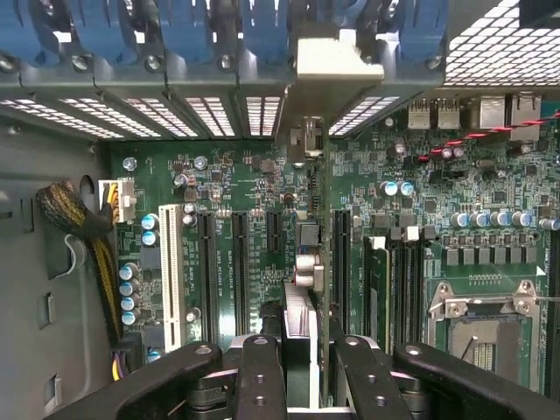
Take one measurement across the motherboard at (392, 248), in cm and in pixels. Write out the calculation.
Real size ≈ 27.7 cm
Endpoints: (117, 233), (549, 257)
Size in pixels = √((549 − 117)² + (257 − 233)²) = 433 px
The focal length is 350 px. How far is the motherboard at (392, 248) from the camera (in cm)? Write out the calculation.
Depth = focal length × real size ÷ size in pixels = 350 × 27.7 ÷ 433 = 22.4 cm
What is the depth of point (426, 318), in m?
0.222
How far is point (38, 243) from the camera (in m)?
0.147
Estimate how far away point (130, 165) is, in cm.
20.4
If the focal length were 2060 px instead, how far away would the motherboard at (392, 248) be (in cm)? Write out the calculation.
Depth = focal length × real size ÷ size in pixels = 2060 × 27.7 ÷ 433 = 131.8 cm
